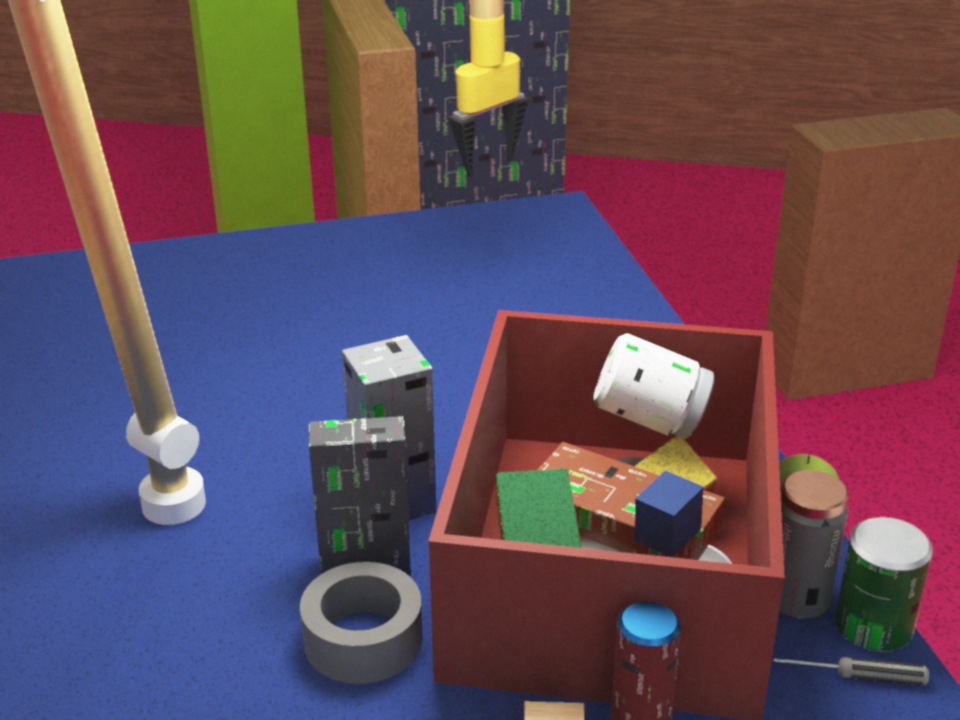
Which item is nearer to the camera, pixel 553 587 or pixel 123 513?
pixel 553 587

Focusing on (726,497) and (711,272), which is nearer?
(726,497)

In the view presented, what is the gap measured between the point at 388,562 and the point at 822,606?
0.431 metres

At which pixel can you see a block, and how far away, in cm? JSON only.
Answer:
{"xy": [668, 513], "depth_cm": 117.1}

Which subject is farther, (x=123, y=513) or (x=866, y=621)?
(x=123, y=513)

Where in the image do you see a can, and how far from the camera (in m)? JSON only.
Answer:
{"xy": [883, 584], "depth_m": 1.196}

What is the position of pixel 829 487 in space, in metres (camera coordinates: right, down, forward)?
(0.329, 0.120, 1.230)

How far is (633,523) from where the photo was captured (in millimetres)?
1235

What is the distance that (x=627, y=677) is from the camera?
1100mm

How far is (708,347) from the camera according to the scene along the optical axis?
4.677ft

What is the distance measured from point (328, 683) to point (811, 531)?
1.545 feet

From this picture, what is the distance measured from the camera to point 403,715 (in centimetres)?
118.0

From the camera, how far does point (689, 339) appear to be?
4.672ft

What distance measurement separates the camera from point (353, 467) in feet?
4.125

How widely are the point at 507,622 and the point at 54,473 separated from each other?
61.5 cm

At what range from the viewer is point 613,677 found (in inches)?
46.19

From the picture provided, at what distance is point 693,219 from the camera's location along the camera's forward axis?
12.590 ft

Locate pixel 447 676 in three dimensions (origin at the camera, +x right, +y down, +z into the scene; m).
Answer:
(-0.030, 0.292, 1.207)

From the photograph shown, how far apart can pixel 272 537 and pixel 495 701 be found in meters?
0.331
